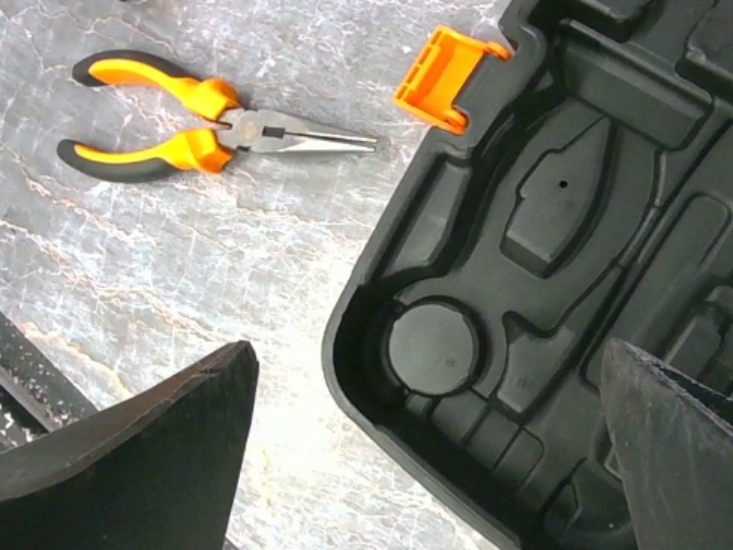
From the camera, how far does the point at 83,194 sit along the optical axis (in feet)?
1.09

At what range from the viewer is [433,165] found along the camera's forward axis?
9.07 inches

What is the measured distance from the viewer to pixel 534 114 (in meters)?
0.23

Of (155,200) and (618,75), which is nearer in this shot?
(618,75)

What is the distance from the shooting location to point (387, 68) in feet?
0.90

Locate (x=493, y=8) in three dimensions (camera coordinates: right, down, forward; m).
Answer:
(0.052, -0.109, 0.260)

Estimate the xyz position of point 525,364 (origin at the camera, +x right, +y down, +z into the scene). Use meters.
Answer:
(0.056, 0.032, 0.224)

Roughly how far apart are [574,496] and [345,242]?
13.6 centimetres

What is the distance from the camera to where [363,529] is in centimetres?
26.5

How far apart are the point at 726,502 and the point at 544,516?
0.524 ft

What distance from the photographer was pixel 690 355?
198 millimetres

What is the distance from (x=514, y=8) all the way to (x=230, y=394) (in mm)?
166

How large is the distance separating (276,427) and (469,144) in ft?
0.48

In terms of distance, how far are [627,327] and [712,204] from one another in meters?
0.05

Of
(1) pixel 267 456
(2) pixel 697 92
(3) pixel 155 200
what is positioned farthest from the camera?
(3) pixel 155 200

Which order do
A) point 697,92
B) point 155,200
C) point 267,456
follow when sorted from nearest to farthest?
point 697,92 → point 267,456 → point 155,200

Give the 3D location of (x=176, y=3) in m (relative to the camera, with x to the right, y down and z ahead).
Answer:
(-0.090, -0.130, 0.320)

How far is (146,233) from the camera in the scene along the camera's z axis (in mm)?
317

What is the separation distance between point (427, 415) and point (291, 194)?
113mm

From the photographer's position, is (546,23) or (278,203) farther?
(278,203)

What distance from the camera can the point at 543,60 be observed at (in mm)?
217

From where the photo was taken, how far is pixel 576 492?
0.23 metres

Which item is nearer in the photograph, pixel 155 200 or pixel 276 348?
pixel 276 348
